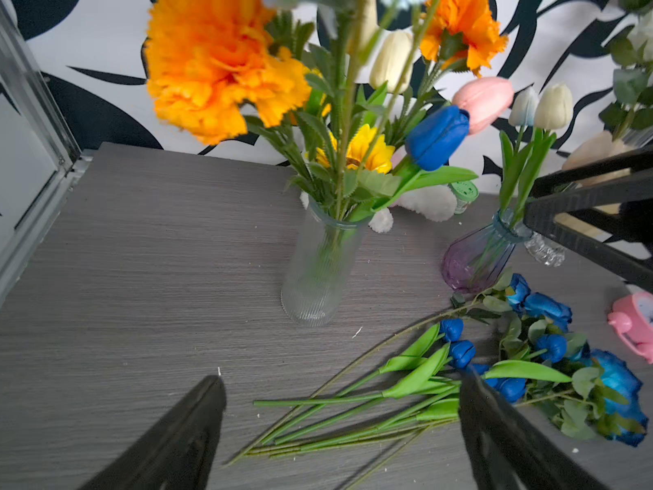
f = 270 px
Prompt: Say how far point 74,19 is from the purple vase at pixel 476,262. No need to be exact.
Response: about 655 millimetres

Prompt: I need to know if the purple vase at pixel 476,262 is closer than 270 millimetres to the camera. Yes or no?
Response: no

Prompt: how far is it point 563,330 to point 95,238
No need to be exact.
Response: about 705 millimetres

Prompt: What is the distance between the camera and point 81,369? No need to be exact.
Response: about 311 millimetres

Prompt: is point 74,19 closer than 100 millimetres to the camera
Yes or no?
Response: no

Prompt: I wonder if point 95,238 is further away from the camera than point 431,205. Yes or no?
Response: no

